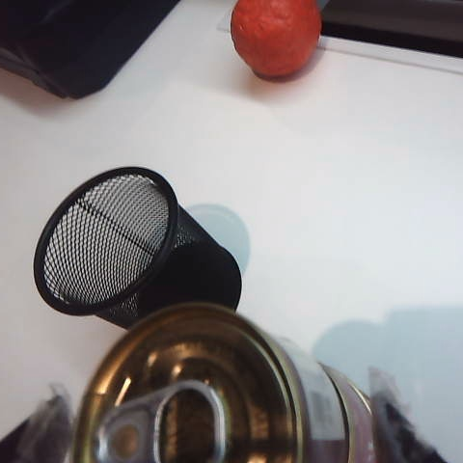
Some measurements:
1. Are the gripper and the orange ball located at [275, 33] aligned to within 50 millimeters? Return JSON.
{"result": true}
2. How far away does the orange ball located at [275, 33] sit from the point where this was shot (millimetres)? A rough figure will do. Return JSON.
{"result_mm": 340}
